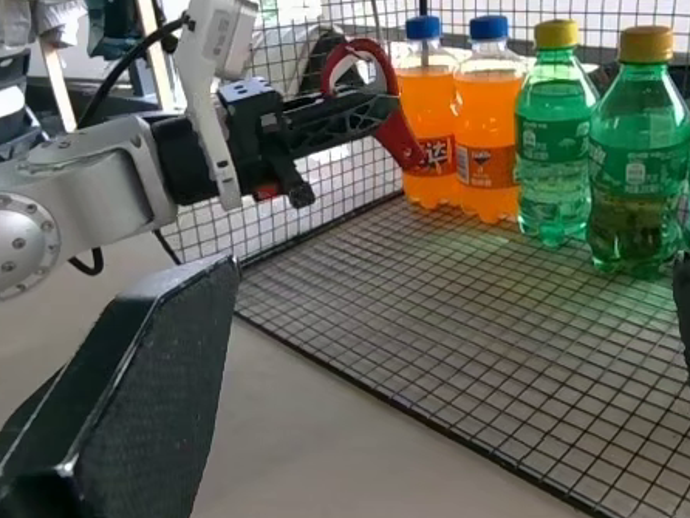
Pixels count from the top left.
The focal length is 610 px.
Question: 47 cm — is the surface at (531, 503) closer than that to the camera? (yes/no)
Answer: Yes

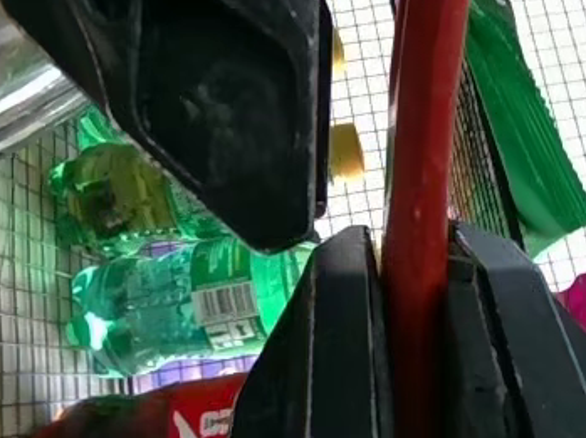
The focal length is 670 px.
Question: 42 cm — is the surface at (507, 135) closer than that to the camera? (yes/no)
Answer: Yes

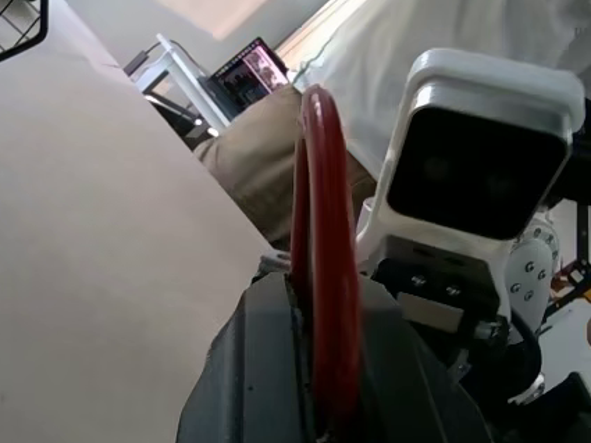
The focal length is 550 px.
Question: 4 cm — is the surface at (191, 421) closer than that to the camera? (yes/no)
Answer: No

